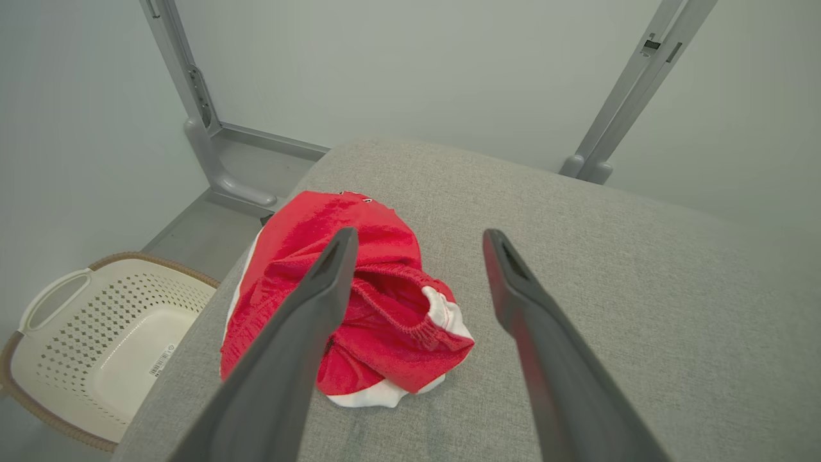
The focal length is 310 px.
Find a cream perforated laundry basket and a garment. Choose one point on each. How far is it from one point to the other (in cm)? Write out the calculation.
Cream perforated laundry basket: pixel (96, 333), depth ≈ 53.1 cm
Garment: pixel (378, 302), depth ≈ 19.3 cm
Offset in the image plane ≈ 56.1 cm
Depth offset = 53.1 - 19.3 = 33.8 cm
Straight-line distance = √(offset in the image plane² + depth offset²) = √(56.1² + 33.8²) = 65.5 cm
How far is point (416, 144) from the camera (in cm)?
48.0
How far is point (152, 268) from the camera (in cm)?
54.5
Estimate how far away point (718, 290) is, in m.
0.325
